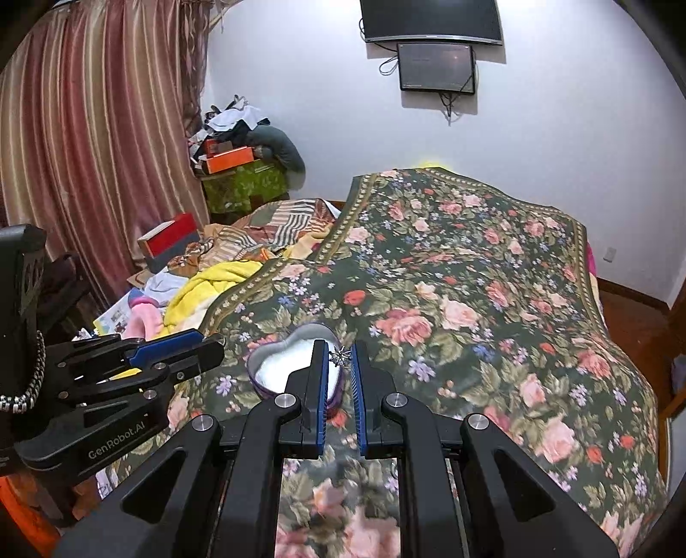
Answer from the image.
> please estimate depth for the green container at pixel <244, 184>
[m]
1.421 metres
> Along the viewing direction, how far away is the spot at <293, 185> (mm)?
1786 millimetres
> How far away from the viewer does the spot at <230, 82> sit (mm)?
1453 millimetres
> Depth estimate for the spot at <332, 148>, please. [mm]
1500 millimetres
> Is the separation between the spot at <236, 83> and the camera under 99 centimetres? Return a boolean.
False
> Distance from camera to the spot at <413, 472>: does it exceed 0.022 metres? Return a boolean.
True
